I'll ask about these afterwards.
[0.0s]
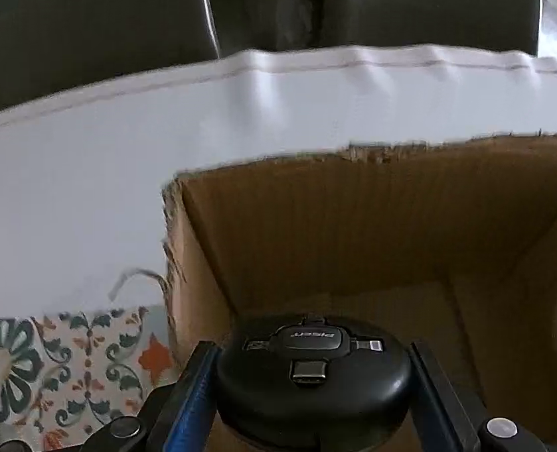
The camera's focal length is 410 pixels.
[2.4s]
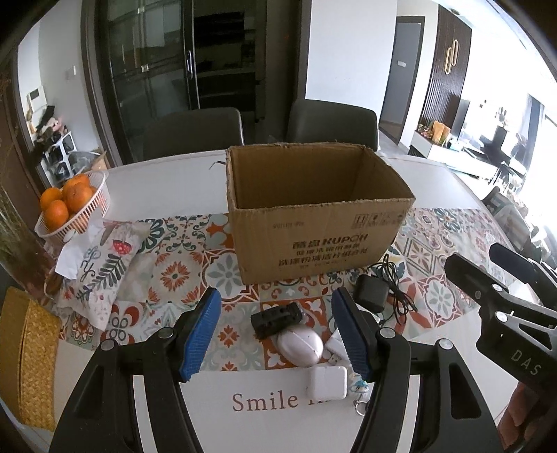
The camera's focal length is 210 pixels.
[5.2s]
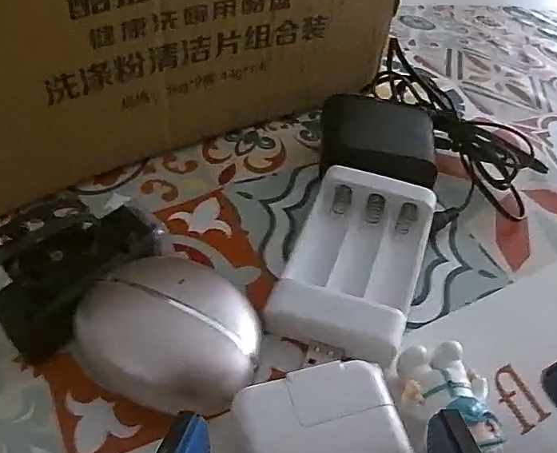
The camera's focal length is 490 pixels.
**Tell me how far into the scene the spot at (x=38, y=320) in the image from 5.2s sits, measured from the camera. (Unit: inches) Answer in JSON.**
{"result_in": 5.9}

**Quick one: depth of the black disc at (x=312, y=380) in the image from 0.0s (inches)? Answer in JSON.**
{"result_in": 3.6}

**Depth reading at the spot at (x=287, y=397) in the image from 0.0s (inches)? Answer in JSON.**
{"result_in": 3.5}

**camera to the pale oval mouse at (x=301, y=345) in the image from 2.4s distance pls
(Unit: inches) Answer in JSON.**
{"result_in": 9.1}

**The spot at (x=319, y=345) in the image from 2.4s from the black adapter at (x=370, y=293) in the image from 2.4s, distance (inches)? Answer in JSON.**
{"result_in": 4.3}

